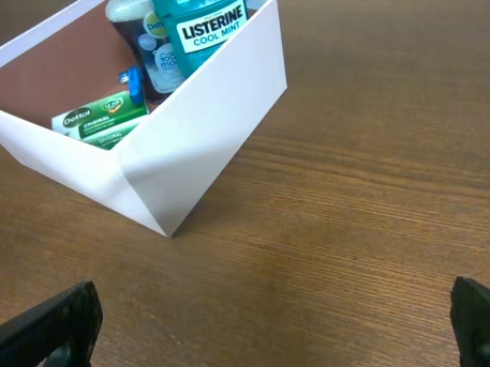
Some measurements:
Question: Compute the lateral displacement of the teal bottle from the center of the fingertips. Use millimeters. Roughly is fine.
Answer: Left by 51 millimetres

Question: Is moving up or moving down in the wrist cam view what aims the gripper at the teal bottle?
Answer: Up

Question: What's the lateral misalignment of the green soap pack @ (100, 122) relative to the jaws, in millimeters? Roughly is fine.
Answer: Left by 151 millimetres

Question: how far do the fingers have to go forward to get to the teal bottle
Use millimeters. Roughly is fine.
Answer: 210 millimetres

